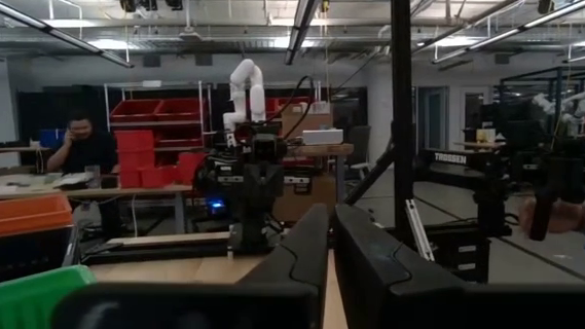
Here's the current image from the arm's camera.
Prompt: Next: the point at (146, 64) or the point at (8, 6), which is closer to the camera?
Response: point at (8, 6)

Prompt: Give me the depth of the point at (373, 56). Use m.
Response: 5.00

Prompt: I want to know how far the point at (146, 64) is from the point at (361, 161). Use m.
Response: 3.47

Prompt: Which of these two is further from the camera: the point at (143, 168), the point at (377, 107)?
Response: point at (377, 107)

Prompt: How far does the camera sit from the point at (361, 161)? Use m.
Response: 4.12

Prompt: Is the point at (152, 33) less than 2 m away from where the picture was taken? (Y/N)
Response: N.

Prompt: Find the real distance, not the image one, between the point at (8, 6) and the point at (373, 56). Use m.
Response: 4.55

